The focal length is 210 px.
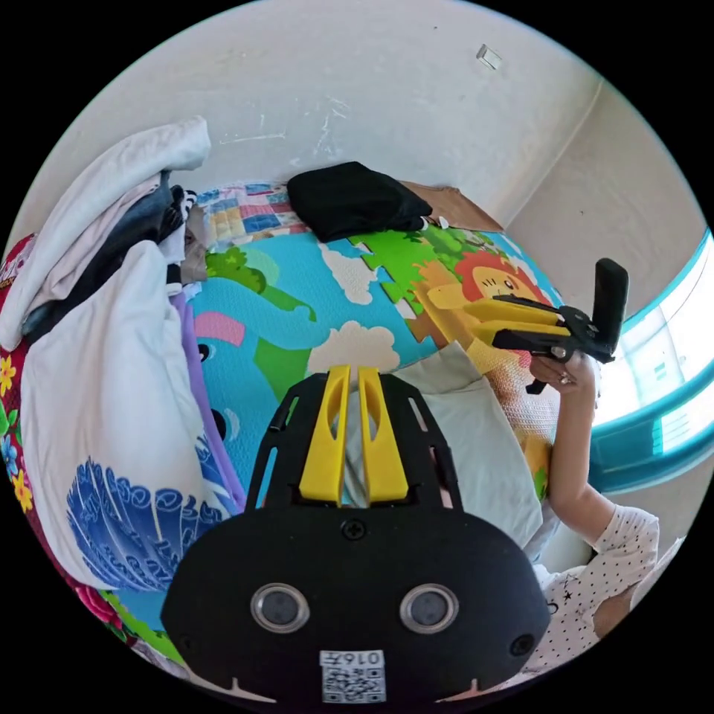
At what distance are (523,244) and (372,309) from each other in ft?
6.726

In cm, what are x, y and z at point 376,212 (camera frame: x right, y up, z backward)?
(4.2, 36.3, -42.5)

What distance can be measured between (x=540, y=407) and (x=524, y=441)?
0.361 feet

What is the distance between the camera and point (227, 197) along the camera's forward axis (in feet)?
1.491

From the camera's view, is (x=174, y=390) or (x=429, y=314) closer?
(x=174, y=390)

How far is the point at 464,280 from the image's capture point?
48.0cm

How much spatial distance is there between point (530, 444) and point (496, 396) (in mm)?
137

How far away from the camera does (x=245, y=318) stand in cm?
31.3

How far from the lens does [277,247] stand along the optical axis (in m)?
0.395

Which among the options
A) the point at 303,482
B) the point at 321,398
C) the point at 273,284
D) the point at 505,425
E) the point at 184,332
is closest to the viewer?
the point at 303,482

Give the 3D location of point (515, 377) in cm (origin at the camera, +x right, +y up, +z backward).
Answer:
(34.1, -3.0, -38.3)

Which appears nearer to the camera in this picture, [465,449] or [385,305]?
[465,449]

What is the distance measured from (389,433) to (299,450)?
0.036 meters

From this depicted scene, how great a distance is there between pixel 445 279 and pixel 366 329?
0.880 feet

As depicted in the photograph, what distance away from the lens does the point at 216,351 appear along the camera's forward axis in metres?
0.281

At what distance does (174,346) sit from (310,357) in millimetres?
189

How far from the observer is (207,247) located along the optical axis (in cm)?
36.0

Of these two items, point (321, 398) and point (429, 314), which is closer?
point (321, 398)

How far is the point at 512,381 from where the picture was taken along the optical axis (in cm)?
37.6

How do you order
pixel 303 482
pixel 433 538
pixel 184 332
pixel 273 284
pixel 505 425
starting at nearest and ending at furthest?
pixel 433 538, pixel 303 482, pixel 184 332, pixel 505 425, pixel 273 284

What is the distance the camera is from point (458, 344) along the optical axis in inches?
13.73

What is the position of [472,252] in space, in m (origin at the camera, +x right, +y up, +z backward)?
(0.371, 0.363, -0.568)

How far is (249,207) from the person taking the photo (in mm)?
453
